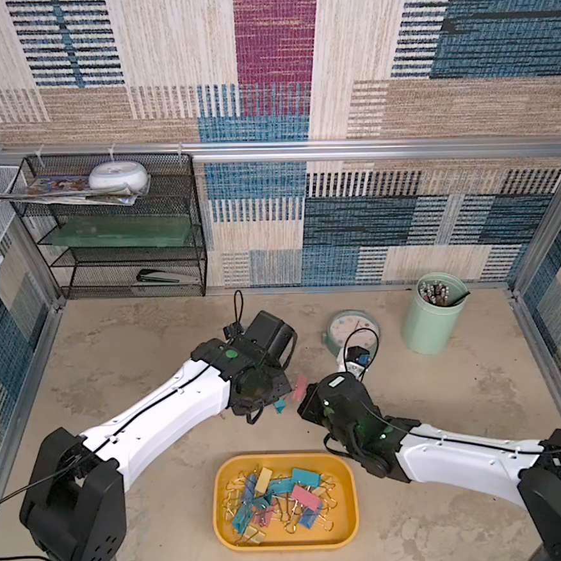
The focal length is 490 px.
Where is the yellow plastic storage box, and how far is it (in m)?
(263, 503), 0.837 m
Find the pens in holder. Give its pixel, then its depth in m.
(437, 294), 0.977 m
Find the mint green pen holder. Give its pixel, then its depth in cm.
(430, 328), 105.3 cm
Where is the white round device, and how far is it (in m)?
(117, 174), 0.909 m
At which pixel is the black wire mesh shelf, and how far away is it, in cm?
(113, 223), 109.1 cm
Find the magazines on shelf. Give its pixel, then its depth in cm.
(47, 189), 92.8 cm
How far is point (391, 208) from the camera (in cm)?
109.8
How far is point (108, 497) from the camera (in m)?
0.44
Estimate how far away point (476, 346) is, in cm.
112.2
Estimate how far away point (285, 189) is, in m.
1.06
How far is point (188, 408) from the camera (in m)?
0.55
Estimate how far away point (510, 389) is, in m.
1.04
